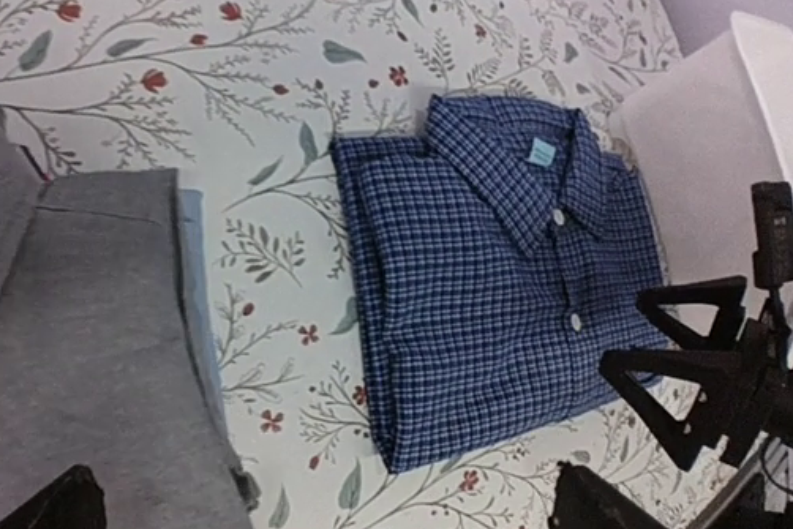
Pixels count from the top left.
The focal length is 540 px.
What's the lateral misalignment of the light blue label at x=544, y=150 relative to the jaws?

Estimate: 156 millimetres right.

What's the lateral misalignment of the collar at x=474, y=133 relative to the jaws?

Estimate: 97 millimetres right.

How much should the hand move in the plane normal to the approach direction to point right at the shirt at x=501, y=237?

Go 114 millimetres right and 65 millimetres down.

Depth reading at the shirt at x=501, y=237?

Looks like 342 millimetres.

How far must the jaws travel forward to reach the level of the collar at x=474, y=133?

278 millimetres more.

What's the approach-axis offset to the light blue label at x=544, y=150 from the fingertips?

The light blue label at x=544, y=150: 293 millimetres.

